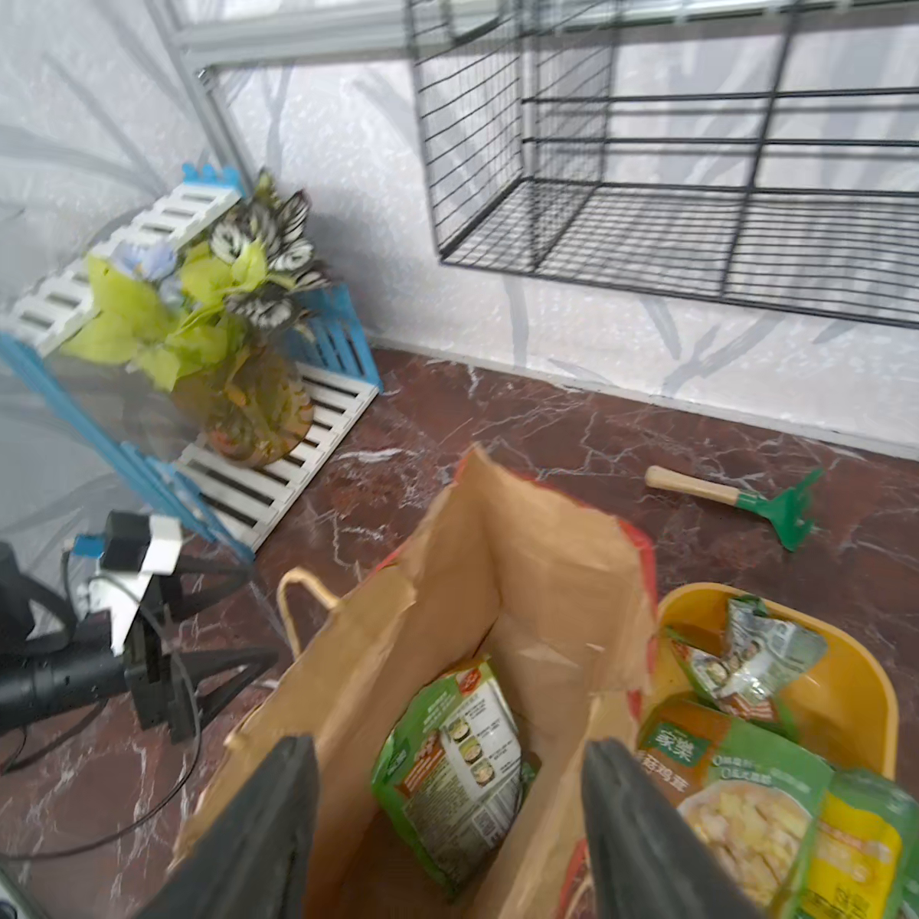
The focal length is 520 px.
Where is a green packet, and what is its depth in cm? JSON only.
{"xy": [454, 773], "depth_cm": 37.6}
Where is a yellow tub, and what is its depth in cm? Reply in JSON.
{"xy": [842, 697], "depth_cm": 40.7}
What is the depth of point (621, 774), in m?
0.08
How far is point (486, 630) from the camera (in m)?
0.46
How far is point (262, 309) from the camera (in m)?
0.49
